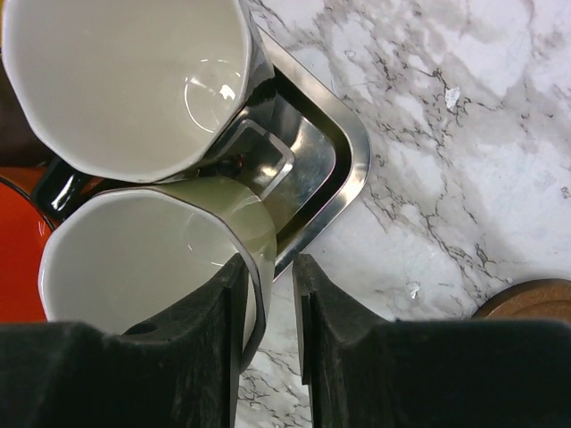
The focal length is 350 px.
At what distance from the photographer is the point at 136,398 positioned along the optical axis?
0.147 feet

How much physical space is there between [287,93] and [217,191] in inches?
3.57

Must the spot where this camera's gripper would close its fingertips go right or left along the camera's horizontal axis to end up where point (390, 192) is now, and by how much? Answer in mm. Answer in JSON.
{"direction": "right", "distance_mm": 72}

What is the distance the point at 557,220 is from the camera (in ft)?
0.70

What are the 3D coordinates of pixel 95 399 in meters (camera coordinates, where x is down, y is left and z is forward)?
(0.019, 0.020, 0.036)

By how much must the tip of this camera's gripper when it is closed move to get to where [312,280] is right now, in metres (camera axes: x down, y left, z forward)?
(0.001, -0.015, -0.042)

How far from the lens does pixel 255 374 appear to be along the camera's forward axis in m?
0.25

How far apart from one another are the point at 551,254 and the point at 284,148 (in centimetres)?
18.1

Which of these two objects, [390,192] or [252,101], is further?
[390,192]

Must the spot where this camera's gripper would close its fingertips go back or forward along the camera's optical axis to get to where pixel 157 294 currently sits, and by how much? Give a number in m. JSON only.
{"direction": "forward", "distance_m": 0.023}

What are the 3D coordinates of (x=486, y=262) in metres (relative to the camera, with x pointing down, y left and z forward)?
(0.030, -0.128, 0.223)

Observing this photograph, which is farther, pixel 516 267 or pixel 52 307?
pixel 516 267

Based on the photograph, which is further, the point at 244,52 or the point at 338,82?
the point at 338,82

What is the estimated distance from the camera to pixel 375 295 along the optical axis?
23.4cm

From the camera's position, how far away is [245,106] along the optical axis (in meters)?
0.12

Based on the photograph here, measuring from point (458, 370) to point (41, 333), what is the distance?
39 mm

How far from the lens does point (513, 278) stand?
223 millimetres

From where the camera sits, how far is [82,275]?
0.435 ft

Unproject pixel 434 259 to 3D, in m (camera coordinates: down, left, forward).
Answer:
(0.029, -0.095, 0.226)

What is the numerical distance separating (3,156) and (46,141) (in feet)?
0.30

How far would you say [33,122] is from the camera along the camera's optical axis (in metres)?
0.12

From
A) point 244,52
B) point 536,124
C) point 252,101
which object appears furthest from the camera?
point 536,124

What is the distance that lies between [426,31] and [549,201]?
0.419 feet

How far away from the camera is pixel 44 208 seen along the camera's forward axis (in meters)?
0.14

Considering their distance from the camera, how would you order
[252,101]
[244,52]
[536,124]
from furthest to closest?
1. [536,124]
2. [252,101]
3. [244,52]

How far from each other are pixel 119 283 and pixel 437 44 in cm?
21.4

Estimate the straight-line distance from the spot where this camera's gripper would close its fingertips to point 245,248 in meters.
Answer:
0.03
